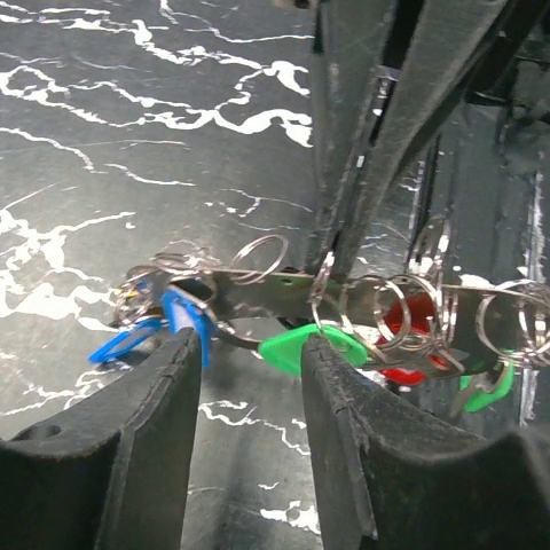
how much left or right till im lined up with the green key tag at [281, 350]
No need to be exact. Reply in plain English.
That's 11 mm right.

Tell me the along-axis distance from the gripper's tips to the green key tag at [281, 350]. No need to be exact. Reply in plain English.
Something like 6 mm.

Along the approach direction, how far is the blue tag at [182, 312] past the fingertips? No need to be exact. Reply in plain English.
24 mm or so.

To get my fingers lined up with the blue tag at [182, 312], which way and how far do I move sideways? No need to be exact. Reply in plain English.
It's 24 mm left.

